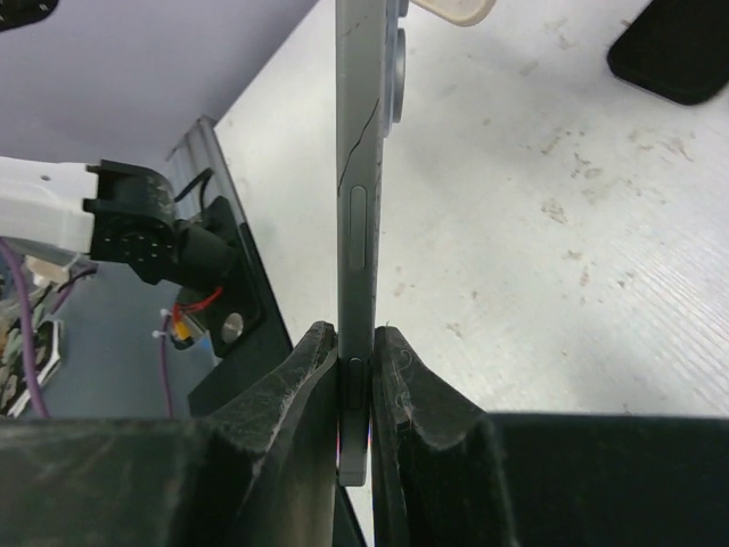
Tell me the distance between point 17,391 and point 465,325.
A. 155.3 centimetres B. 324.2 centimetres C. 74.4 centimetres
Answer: C. 74.4 centimetres
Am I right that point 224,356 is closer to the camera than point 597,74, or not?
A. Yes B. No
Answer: B. No
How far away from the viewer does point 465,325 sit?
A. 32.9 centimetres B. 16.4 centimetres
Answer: A. 32.9 centimetres
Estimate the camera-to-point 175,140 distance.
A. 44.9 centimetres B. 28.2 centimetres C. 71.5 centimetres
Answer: C. 71.5 centimetres
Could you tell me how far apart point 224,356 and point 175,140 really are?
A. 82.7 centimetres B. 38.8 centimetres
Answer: B. 38.8 centimetres
